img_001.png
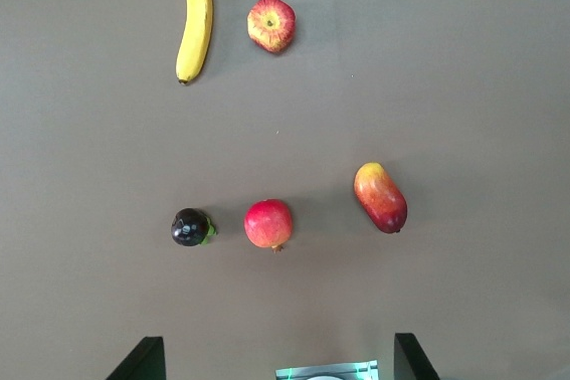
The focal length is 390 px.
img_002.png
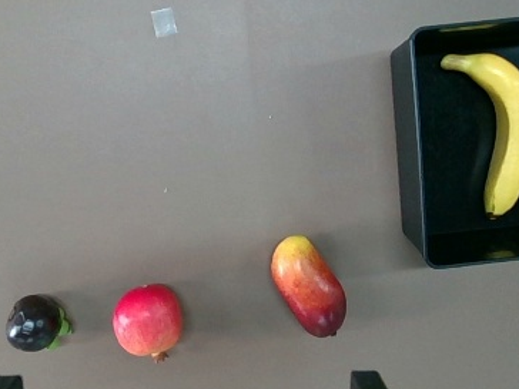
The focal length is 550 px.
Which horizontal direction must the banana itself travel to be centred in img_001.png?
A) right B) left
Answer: A)
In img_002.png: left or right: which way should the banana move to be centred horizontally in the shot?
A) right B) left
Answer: B)
